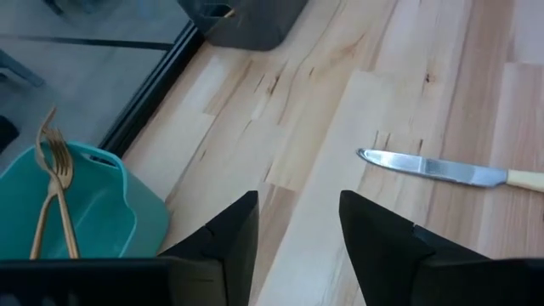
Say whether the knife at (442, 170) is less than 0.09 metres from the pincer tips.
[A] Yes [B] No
[B]
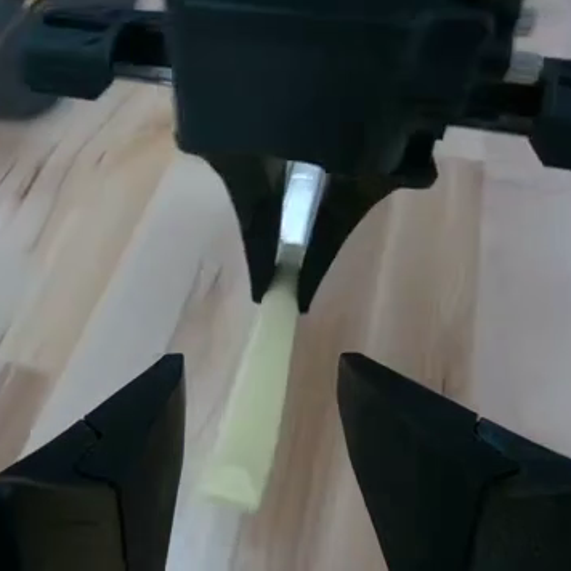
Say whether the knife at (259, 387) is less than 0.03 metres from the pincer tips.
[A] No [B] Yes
[A]
